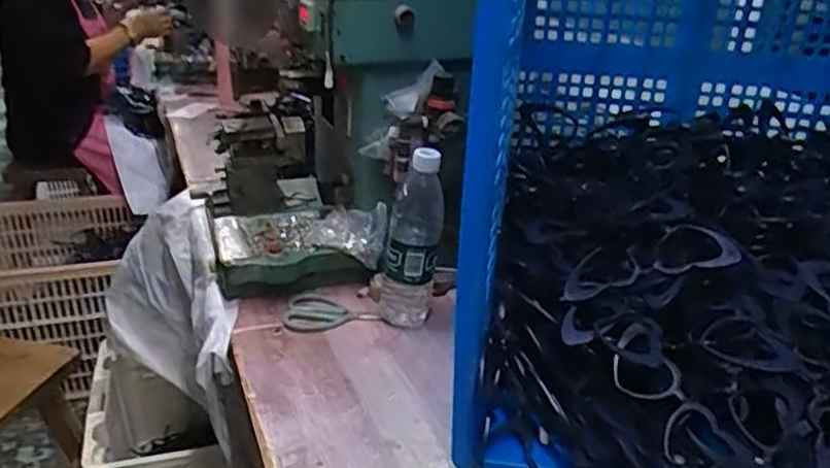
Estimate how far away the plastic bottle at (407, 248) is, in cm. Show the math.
Endpoints: (422, 146), (395, 326)
True size ≈ 23.2 cm
Size in the image = √((422 − 395)² + (326 − 146)²) = 182 px
Focal length ≈ 680 px
Depth = focal length × true size / size in the image = 680 × 23.2 / 182 = 86.7 cm
